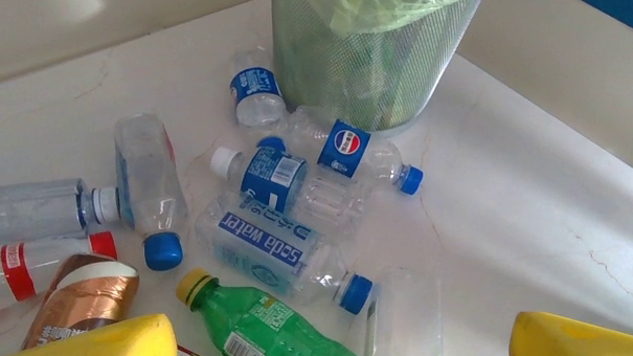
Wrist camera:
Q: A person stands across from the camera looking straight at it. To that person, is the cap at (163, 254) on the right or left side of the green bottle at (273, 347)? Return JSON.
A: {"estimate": "right"}
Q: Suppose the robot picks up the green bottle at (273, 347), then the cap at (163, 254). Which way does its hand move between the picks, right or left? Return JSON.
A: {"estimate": "left"}
